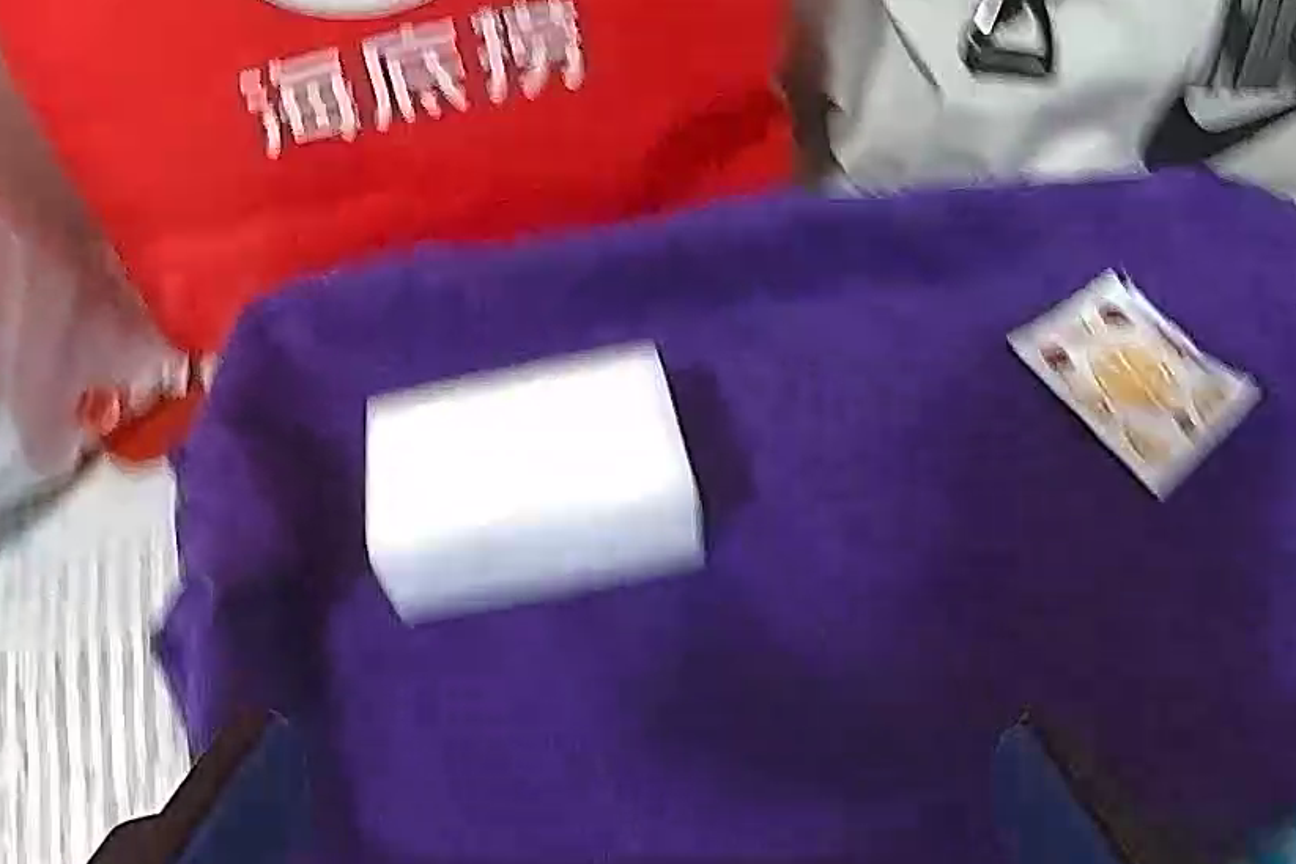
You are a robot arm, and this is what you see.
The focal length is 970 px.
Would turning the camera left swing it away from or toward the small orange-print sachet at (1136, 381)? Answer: Away from.
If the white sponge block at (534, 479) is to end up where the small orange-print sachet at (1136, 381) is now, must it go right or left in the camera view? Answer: Right.
